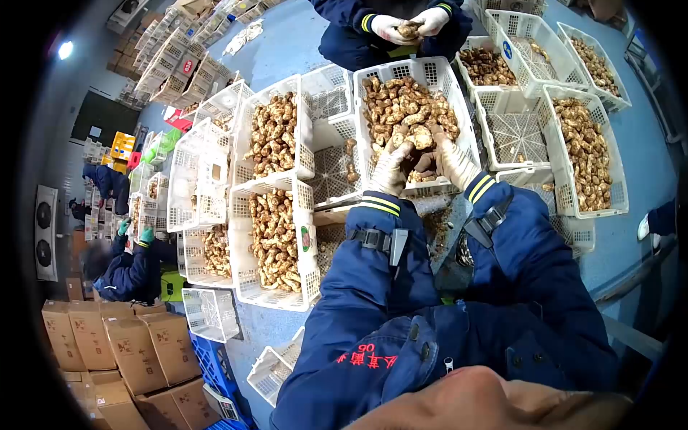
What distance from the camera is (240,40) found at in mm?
1693

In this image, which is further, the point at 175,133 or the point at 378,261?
the point at 175,133

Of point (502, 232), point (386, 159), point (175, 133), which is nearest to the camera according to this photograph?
point (502, 232)

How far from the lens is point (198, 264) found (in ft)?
3.525

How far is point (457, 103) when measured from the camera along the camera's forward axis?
581 mm

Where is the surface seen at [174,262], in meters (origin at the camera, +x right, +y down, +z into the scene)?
(-1.447, 0.401, 1.430)

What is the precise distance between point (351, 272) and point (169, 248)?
6.359 ft

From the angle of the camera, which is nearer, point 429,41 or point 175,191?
point 429,41

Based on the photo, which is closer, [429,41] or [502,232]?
[502,232]

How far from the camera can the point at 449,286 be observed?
2.671 ft

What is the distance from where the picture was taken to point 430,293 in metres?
0.444

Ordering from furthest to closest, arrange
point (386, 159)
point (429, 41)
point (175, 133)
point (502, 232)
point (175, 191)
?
point (175, 133)
point (175, 191)
point (429, 41)
point (386, 159)
point (502, 232)

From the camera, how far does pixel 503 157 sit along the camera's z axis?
0.755m

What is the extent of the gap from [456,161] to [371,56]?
1.994ft

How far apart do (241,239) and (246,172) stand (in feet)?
1.008

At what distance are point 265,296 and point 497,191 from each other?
86.7cm

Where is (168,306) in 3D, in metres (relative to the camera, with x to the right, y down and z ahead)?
(-1.889, 0.974, 1.650)

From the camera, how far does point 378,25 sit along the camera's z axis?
0.440 meters

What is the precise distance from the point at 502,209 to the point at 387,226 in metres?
0.219

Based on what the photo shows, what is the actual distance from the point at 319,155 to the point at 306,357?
38.55 inches

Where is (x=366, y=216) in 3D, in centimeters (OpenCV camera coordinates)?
(4.0, 0.3, 39.2)

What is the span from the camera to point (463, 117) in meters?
0.560

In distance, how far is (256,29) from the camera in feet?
5.189
